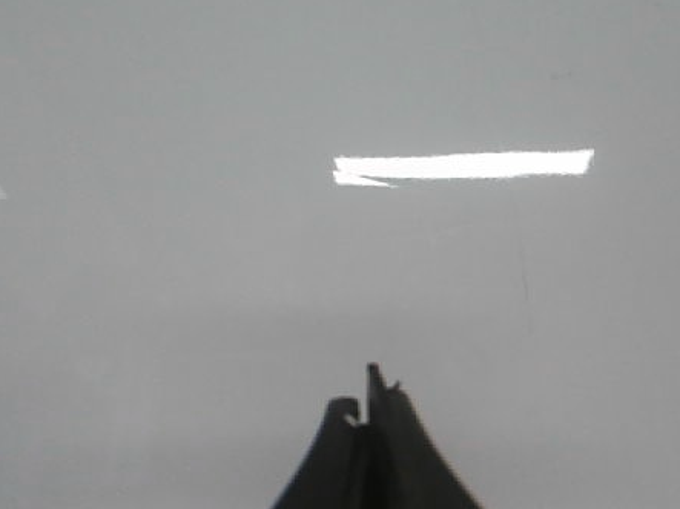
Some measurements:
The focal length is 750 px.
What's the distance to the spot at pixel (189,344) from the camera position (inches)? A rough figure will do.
about 14 in

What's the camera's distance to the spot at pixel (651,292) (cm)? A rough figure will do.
about 34 cm

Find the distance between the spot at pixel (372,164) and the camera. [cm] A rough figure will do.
about 35 cm

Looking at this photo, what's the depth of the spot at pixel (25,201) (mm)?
about 370 mm

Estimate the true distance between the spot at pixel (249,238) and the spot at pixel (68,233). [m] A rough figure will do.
about 0.09 m

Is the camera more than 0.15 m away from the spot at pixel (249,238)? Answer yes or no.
yes

